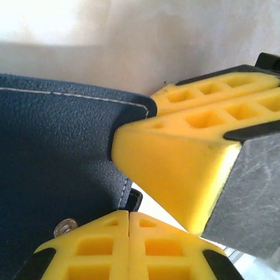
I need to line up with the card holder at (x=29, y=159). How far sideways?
left by 3 centimetres

